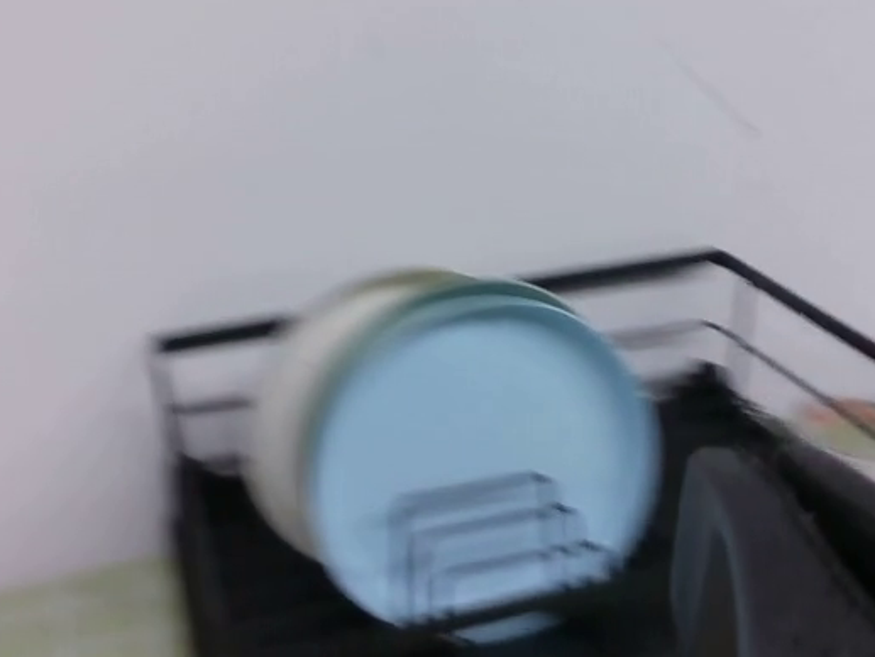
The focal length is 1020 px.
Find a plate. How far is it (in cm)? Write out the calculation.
Location: (478, 385)
Edges: (304, 485), (647, 401)
Apparent size = √((647 − 304)² + (485 − 401)²) = 353 px
Real size ≈ 19.6 cm
Distance from the camera = focal length × real size / apparent size = 1020 × 19.6 / 353 = 56.6 cm
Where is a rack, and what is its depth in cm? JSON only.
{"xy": [259, 598], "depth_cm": 59.7}
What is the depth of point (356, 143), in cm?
63.0
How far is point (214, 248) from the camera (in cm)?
62.9
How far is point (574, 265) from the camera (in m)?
0.704
